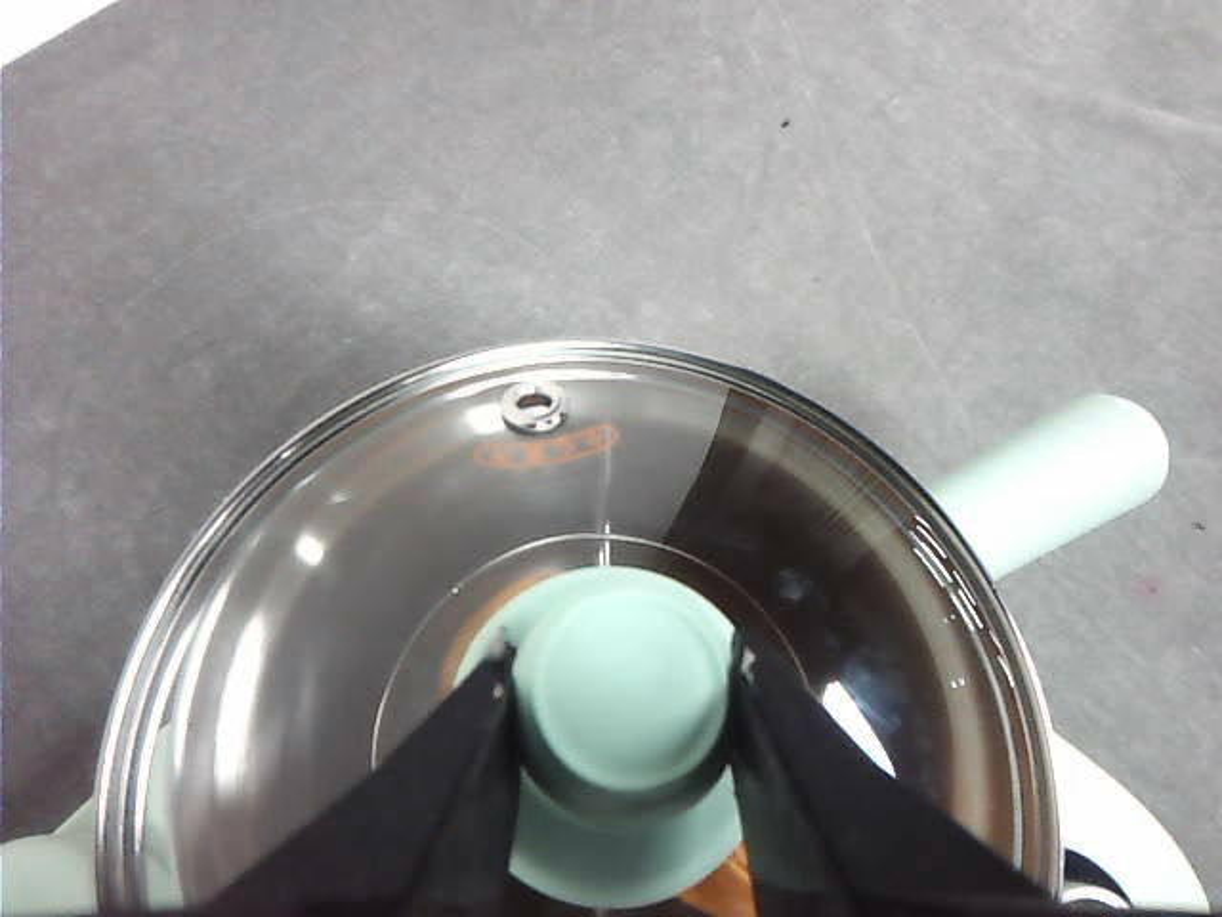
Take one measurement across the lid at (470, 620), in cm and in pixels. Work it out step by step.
Real size ≈ 15.5 cm
Opposite edges: (145, 628), (1001, 608)
Size in the image = √((1001 - 145)² + (628 - 608)²) = 856 px
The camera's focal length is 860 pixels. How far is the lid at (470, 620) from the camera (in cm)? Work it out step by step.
Depth = focal length × real size / size in the image = 860 × 15.5 / 856 = 15.6 cm
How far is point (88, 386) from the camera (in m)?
0.337
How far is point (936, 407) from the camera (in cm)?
36.0
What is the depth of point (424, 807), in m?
0.082
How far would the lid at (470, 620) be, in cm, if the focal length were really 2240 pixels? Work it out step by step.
Depth = focal length × real size / size in the image = 2240 × 15.5 / 856 = 40.6 cm
